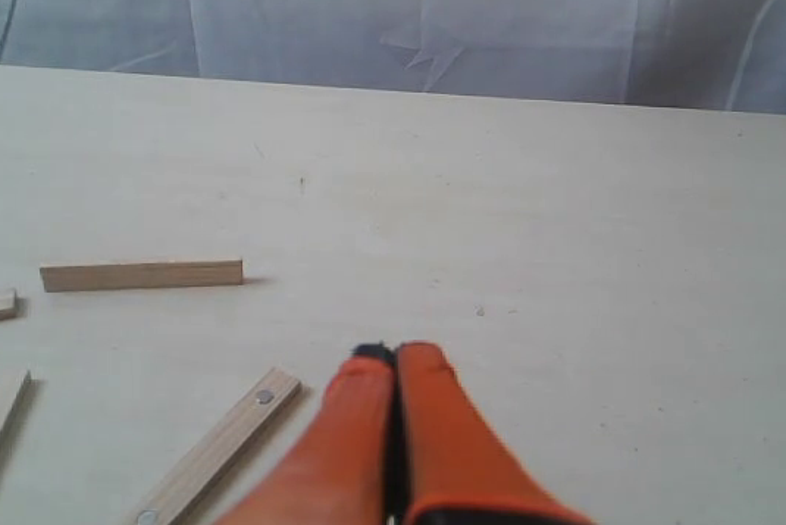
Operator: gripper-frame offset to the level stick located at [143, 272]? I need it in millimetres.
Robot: 145 millimetres left, 112 millimetres down, 279 millimetres forward
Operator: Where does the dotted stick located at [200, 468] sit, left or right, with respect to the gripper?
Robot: Left
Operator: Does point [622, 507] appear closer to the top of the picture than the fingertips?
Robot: No
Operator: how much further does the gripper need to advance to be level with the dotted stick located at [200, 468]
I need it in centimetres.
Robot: About 15.7 centimetres
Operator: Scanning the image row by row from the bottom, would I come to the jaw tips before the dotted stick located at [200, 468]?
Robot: No
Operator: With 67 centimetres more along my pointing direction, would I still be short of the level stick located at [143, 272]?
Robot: No
